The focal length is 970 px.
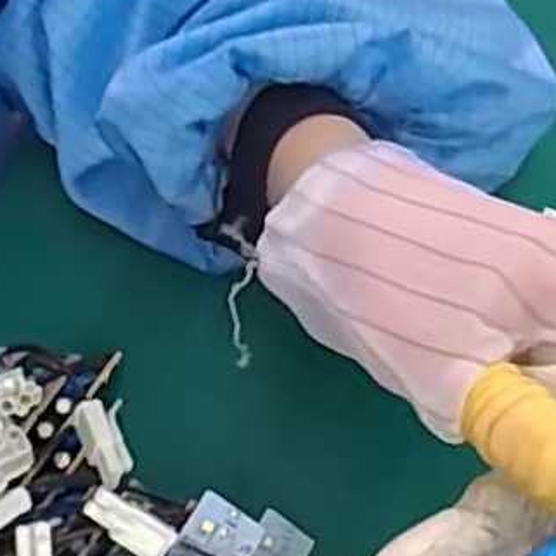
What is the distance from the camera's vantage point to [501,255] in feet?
0.68

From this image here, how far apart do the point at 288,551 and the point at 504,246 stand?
138mm

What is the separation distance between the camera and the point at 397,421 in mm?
304

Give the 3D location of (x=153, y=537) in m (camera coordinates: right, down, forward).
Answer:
(-0.033, 0.069, 0.259)

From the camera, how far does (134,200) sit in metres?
0.32

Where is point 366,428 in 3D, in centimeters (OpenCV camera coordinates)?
(2.9, 4.9, 31.0)

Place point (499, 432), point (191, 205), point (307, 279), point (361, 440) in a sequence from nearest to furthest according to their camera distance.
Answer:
point (499, 432) < point (307, 279) < point (191, 205) < point (361, 440)

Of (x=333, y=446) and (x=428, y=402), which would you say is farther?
(x=333, y=446)

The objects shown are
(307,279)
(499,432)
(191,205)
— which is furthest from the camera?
(191,205)

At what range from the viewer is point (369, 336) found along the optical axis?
0.22m

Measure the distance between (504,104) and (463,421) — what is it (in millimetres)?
118

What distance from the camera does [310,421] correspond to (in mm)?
323

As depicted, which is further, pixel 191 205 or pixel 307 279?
pixel 191 205

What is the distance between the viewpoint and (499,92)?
27.9cm

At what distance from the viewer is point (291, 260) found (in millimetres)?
238

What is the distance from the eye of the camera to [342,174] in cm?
23.9

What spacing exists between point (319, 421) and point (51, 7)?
15.3 cm

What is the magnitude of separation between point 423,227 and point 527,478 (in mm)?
64

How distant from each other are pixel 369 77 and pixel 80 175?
10.4cm

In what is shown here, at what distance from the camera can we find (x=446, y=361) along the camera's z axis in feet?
0.68

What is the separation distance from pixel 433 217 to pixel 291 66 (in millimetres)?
59

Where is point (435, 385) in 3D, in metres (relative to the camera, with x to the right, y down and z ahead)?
(0.034, 0.023, 0.207)
